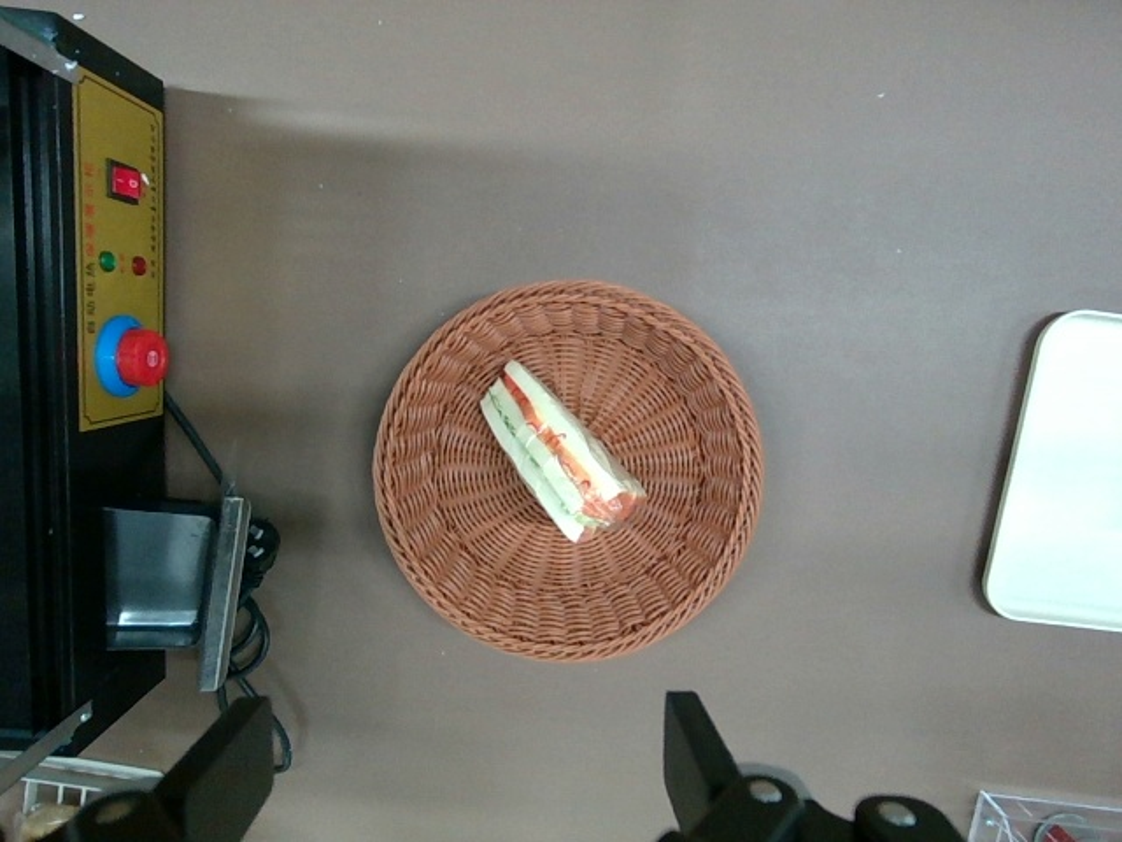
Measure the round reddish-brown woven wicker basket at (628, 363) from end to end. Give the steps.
True span ≈ 29.3 cm
Edge pixels: (374, 470), (761, 470)
Apparent span = 761 − 374 = 387 px
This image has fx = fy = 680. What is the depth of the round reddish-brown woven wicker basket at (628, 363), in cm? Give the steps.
Depth = focal length × true span / apparent span = 680 × 29.3 / 387 = 51.5 cm
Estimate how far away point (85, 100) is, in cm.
43.4
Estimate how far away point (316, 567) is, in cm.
58.1
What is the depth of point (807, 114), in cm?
52.9
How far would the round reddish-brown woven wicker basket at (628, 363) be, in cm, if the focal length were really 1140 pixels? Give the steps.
Depth = focal length × true span / apparent span = 1140 × 29.3 / 387 = 86.3 cm
